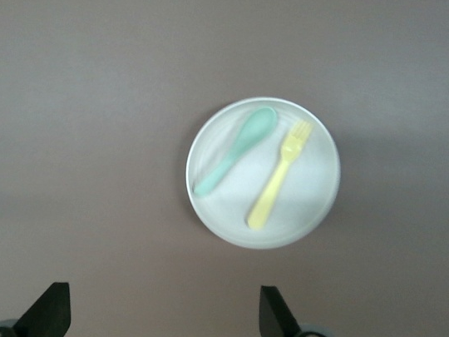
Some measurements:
Input: Tell me whether the plate located at (308,194) is left or right of the end effector.
Output: right
Input: What distance along the pointing axis separates the jaws from the fork located at (293,145)?
Output: 0.273 metres
Input: Report the depth value at the spoon located at (261,123).
Output: 0.419 metres
